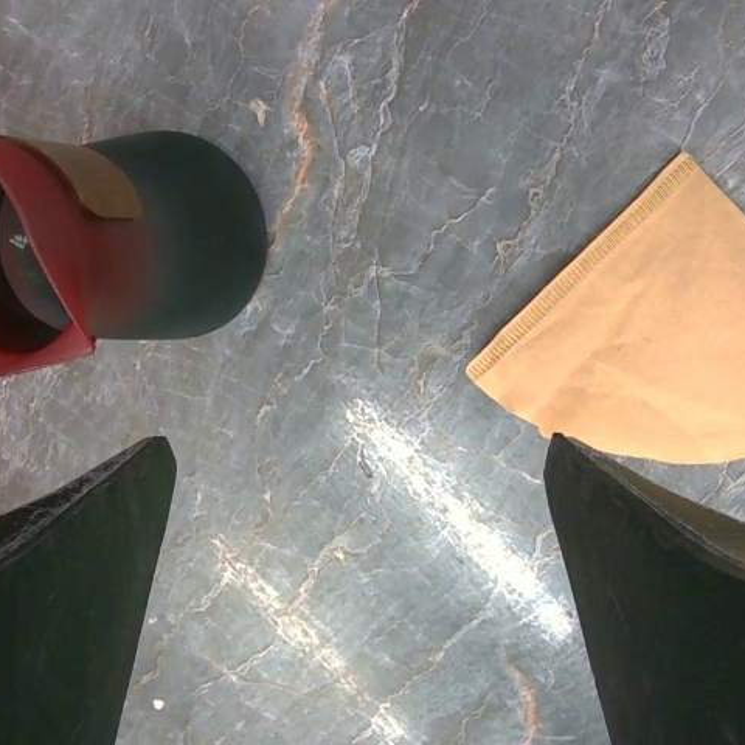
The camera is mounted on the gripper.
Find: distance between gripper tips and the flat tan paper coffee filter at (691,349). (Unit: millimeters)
165 mm
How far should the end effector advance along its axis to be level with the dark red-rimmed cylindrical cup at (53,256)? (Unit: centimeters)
5.7 cm
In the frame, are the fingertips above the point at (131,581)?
yes
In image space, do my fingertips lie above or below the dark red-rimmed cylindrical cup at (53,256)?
below
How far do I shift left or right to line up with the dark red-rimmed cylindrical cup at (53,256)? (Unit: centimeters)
8.1 cm to the left
